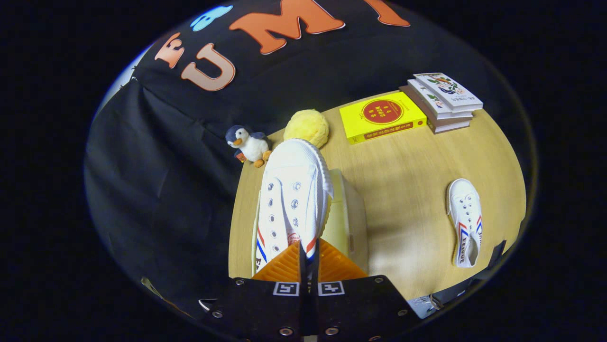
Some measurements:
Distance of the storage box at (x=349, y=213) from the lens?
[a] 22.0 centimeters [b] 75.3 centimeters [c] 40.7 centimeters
a
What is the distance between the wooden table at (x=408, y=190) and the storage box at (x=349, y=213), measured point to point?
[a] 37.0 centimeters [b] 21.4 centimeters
b
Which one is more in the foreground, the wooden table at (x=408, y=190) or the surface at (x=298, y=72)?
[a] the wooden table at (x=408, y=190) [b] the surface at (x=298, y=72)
a
